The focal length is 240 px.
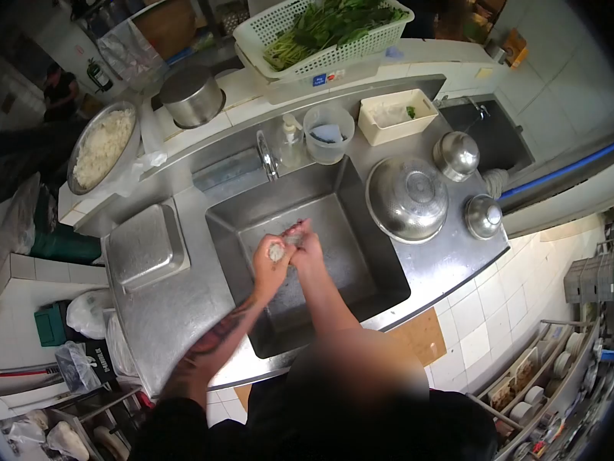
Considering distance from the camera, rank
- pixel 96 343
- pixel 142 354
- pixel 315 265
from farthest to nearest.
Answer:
1. pixel 96 343
2. pixel 142 354
3. pixel 315 265

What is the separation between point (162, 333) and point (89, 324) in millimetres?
854

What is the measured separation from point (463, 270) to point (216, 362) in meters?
0.75

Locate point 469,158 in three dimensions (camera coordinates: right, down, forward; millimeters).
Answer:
(532, -234, 613)

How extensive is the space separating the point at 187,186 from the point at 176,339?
1.665 feet

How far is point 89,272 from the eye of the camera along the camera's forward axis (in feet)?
3.35

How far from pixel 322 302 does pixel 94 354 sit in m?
1.47

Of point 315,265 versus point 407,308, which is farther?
point 407,308

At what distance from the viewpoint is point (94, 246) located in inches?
34.61

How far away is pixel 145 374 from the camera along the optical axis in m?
0.56

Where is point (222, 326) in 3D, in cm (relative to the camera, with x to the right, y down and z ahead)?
(-16.8, 19.5, 43.0)

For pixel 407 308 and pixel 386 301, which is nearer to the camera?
pixel 407 308

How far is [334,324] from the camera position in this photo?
0.45 metres

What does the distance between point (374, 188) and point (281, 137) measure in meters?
0.30

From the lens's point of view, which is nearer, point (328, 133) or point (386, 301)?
point (328, 133)

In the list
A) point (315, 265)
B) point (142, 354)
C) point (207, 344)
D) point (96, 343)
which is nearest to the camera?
point (207, 344)

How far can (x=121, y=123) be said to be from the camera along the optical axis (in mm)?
431

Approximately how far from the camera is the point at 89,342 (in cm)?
84.5

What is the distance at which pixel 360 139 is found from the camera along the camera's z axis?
2.429ft

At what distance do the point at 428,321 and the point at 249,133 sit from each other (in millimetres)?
1467

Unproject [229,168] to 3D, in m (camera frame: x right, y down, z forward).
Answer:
(-0.234, -0.191, 0.683)

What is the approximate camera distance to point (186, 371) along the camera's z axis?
0.33 metres

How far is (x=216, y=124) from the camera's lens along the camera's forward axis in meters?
0.54
